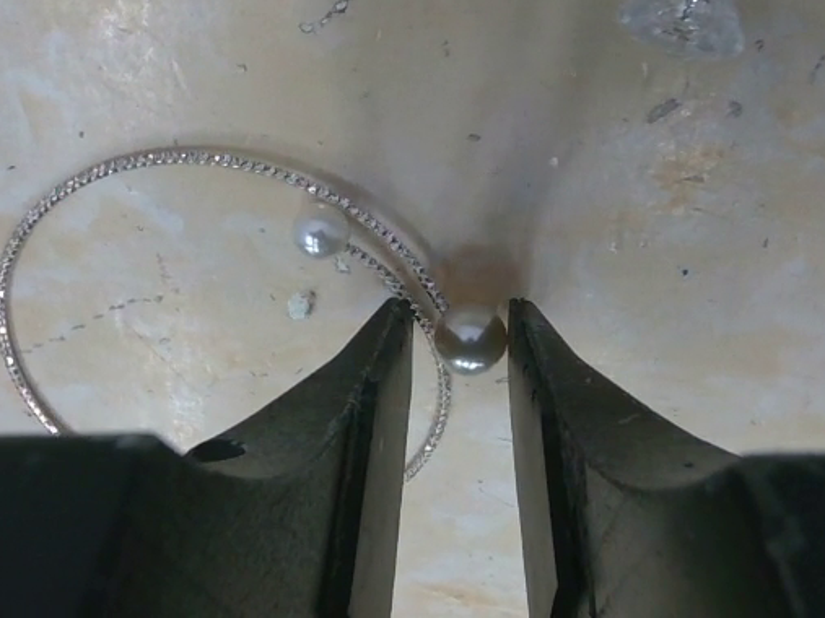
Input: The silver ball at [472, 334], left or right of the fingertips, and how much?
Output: Right 3 mm.
